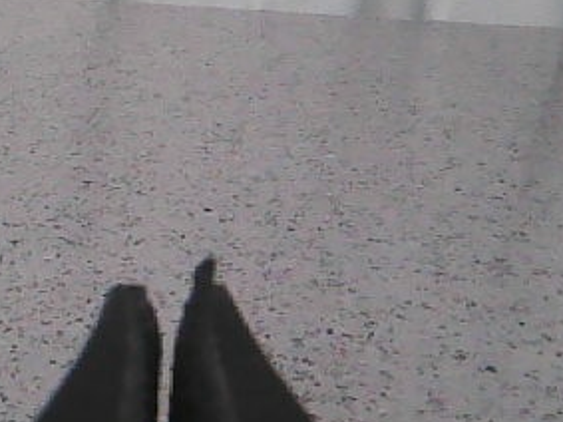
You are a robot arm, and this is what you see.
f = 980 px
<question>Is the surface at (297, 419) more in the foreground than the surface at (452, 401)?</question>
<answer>Yes</answer>
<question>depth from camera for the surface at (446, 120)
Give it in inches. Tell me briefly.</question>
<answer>Approximately 18in.</answer>
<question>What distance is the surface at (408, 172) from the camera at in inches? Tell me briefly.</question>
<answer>About 16in.</answer>
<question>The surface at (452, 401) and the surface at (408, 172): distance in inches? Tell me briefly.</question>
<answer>6in or so.</answer>
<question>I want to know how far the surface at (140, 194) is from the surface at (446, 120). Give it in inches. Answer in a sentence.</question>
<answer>I'd say 7in.</answer>
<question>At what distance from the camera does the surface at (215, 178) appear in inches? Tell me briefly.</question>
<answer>15in or so.</answer>
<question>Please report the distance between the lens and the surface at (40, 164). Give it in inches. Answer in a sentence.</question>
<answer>The depth is 15in.</answer>
